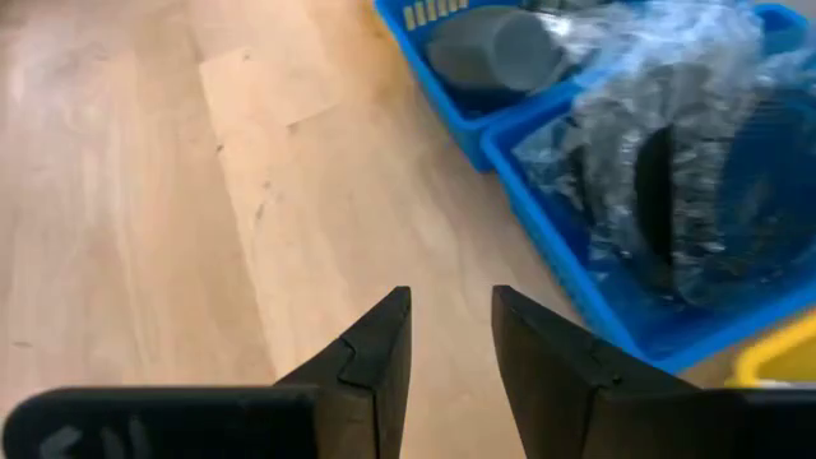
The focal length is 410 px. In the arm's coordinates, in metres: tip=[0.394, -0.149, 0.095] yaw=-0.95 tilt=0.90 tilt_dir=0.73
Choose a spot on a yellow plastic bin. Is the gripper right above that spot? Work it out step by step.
Yellow plastic bin: at (774, 365)
Going straight down, the gripper lands at: (461, 375)
Offset right in the picture ≈ 0.100 m
Offset up in the picture ≈ -0.010 m (measured in the arm's xy plane; from this camera angle, the point appears above the landing spot)
Picture right, in the arm's axes = (cos(yaw), sin(yaw)) = (cos(-0.95), sin(-0.95)) = (0.582, -0.813)
Picture up, in the arm's axes = (-sin(yaw), cos(yaw)) = (0.813, 0.582)
Move = offset right · picture right + offset up · picture up = 0.100 · (0.582, -0.813) + (-0.010) · (0.813, 0.582) = (0.050, -0.087) m
New position = tip + move = (0.394, -0.149) + (0.050, -0.087) = (0.444, -0.236) m
Distance to move = √(0.050² + (-0.087)²) = 0.100 m
Lined up (within 0.02 m)? 0.100 ≥ 0.02, so no
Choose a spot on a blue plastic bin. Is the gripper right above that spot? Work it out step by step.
Blue plastic bin: at (690, 325)
Going straight down, the gripper lands at: (461, 375)
Offset right in the picture ≈ 0.086 m
Offset up in the picture ≈ 0.009 m
Picture right, in the arm's axes = (cos(yaw), sin(yaw)) = (cos(-0.95), sin(-0.95)) = (0.582, -0.813)
Picture up, in the arm's axes = (-sin(yaw), cos(yaw)) = (0.813, 0.582)
Move = offset right · picture right + offset up · picture up = 0.086 · (0.582, -0.813) + 0.009 · (0.813, 0.582) = (0.057, -0.065) m
New position = tip + move = (0.394, -0.149) + (0.057, -0.065) = (0.451, -0.214) m
Distance to move = √(0.057² + (-0.065)²) = 0.086 m
Lined up (within 0.02 m)? 0.086 ≥ 0.02, so no
